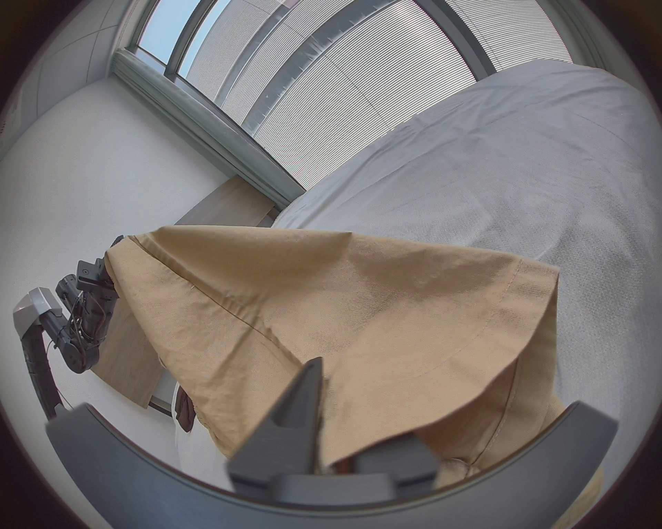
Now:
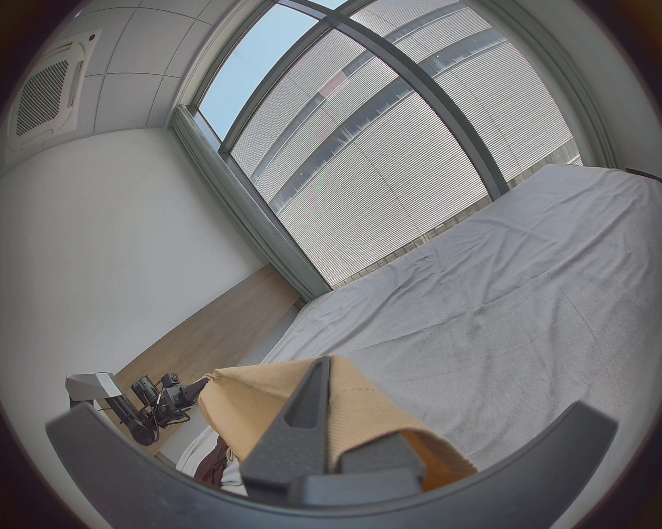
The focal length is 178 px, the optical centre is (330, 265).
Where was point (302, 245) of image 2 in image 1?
[268, 148]
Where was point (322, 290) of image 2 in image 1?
[298, 194]
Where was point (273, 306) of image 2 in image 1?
[246, 217]
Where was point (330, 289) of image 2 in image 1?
[306, 191]
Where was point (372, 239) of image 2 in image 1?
[346, 127]
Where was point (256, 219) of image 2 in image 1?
[213, 127]
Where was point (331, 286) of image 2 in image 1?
[307, 189]
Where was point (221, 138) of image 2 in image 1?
[166, 62]
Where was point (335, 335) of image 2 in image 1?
[308, 215]
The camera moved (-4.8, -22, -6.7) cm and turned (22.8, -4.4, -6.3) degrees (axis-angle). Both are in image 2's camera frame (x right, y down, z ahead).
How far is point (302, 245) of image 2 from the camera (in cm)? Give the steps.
Match in image 1: (268, 148)
Lens distortion: too large to triangulate
Depth by eye ≈ 146.0 cm
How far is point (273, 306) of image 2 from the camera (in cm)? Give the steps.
Match in image 1: (246, 217)
Lens distortion: too large to triangulate
Depth by eye ≈ 127.6 cm
